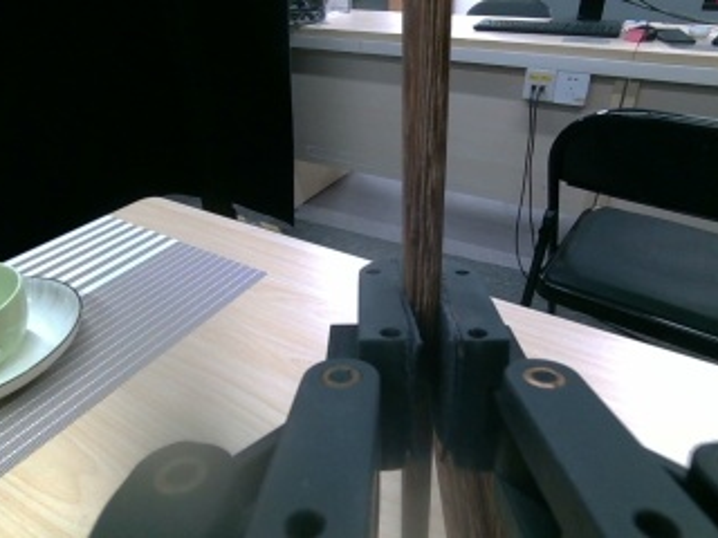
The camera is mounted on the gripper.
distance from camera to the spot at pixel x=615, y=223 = 1.09 m.
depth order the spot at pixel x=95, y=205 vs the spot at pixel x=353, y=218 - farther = The spot at pixel x=353, y=218.
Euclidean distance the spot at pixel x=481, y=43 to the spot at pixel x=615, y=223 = 0.66 m.
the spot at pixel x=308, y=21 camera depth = 1.78 m.
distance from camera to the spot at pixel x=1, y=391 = 0.40 m.
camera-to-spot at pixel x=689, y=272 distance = 0.93 m.
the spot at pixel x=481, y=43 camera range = 1.38 m.
